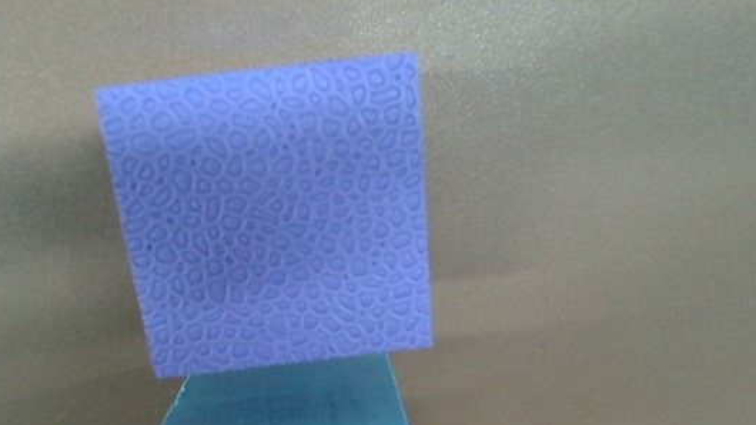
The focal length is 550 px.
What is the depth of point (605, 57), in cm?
15.8
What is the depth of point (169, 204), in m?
0.107
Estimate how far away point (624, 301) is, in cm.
18.2
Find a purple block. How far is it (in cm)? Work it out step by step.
Location: (271, 184)
Edges: (124, 233), (423, 199)
Span in the image = √((423 − 124)² + (233 − 199)²) = 301 px
Physical span ≈ 5.9 cm
Depth = focal length × physical span / span in the image = 550 × 5.9 / 301 = 10.8 cm
